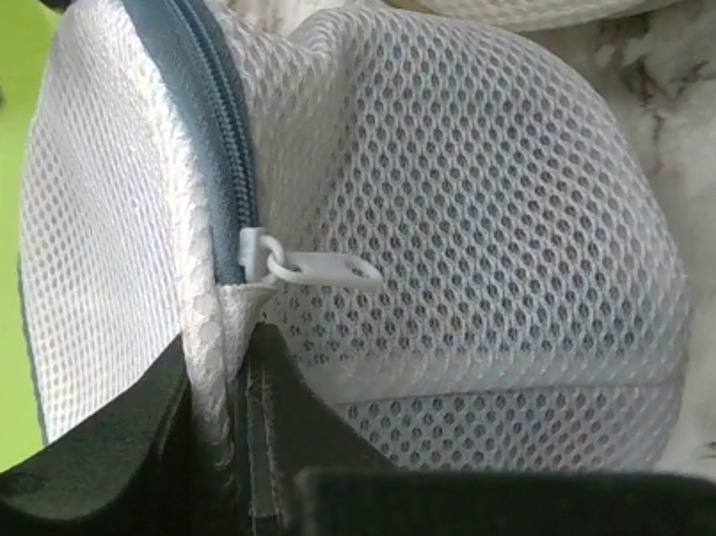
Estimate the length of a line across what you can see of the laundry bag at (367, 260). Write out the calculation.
Actual size ≈ 17.4 cm
Endpoints: (22, 209), (687, 309)
Size in the image = √((687 − 22)² + (309 − 209)²) = 672 px
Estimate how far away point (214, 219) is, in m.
0.117
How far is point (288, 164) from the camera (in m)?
0.141
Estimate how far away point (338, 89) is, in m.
0.158
